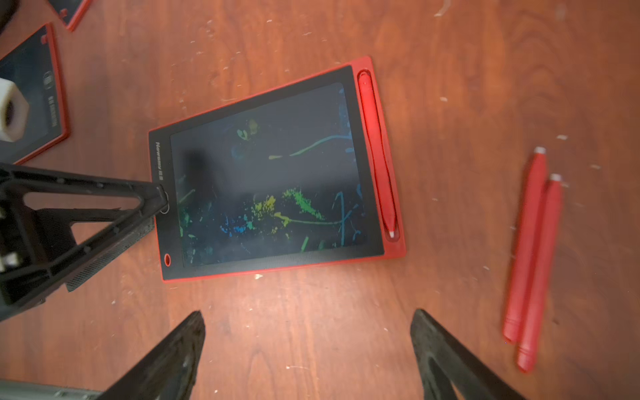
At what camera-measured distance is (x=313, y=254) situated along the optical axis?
179 mm

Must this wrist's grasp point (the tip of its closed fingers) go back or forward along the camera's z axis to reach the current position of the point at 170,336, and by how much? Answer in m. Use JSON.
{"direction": "back", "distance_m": 0.018}

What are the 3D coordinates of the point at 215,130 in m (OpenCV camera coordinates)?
(-0.089, -0.057, 0.206)

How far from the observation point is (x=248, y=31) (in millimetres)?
205

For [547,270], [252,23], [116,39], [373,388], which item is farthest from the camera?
[116,39]

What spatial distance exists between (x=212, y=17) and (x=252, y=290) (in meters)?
0.24

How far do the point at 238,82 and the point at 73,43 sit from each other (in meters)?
0.23

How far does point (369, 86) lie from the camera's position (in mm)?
172

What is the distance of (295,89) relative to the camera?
0.619 feet

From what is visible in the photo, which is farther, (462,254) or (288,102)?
(288,102)

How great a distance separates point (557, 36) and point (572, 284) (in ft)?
0.49

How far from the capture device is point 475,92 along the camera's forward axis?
0.16 m

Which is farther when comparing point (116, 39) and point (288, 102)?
point (116, 39)

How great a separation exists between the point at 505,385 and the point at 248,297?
0.17 m

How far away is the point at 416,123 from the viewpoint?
165 mm

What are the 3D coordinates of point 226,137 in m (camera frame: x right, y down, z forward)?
(-0.076, -0.050, 0.202)

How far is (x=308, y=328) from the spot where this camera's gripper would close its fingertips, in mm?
95

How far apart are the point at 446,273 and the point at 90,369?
13.78 inches

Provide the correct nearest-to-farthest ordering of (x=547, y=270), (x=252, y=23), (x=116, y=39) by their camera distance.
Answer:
1. (x=547, y=270)
2. (x=252, y=23)
3. (x=116, y=39)

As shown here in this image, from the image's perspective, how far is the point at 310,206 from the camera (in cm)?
18.1

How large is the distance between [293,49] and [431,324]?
20.5 centimetres

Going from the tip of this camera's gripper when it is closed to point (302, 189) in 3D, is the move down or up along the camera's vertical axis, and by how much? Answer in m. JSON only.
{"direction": "up", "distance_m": 0.057}

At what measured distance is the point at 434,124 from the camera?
16.2cm

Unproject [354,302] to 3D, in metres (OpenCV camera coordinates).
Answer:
(0.032, 0.075, 0.171)

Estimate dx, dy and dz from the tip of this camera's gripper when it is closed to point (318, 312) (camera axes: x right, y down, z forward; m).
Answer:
(0.005, 0.034, 0.082)

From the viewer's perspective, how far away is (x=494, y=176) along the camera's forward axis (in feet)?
0.50

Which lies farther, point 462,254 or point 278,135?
point 278,135
